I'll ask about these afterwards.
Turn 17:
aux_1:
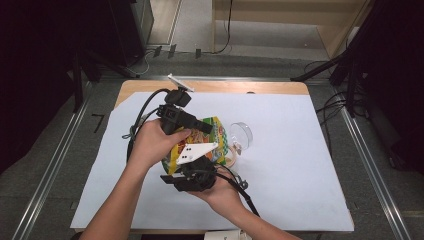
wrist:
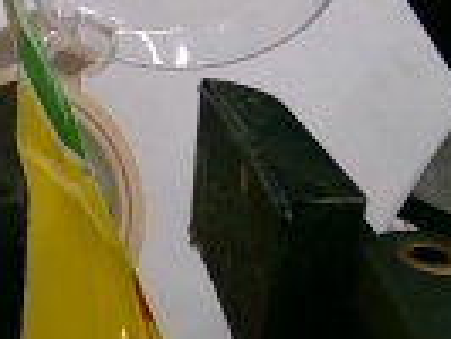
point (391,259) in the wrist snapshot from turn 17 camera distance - 8 cm
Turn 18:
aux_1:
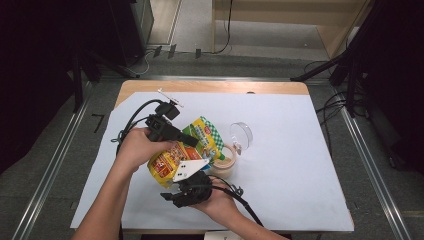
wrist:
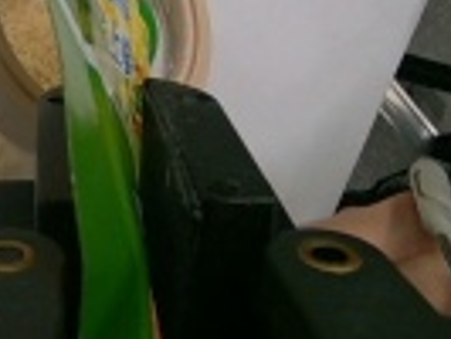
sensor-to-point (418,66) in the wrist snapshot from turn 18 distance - 154 cm
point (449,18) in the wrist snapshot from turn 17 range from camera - 123 cm
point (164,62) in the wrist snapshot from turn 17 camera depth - 22 cm
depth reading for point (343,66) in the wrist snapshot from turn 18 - 41 cm
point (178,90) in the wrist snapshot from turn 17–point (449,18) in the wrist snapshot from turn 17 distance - 94 cm
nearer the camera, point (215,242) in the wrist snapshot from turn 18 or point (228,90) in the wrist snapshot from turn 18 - Point (215,242) in the wrist snapshot from turn 18
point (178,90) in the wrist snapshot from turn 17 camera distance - 38 cm
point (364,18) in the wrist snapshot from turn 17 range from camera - 49 cm
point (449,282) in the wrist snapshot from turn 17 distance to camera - 8 cm
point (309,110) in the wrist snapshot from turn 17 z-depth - 44 cm
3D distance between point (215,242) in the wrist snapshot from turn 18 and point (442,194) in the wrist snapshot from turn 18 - 14 cm
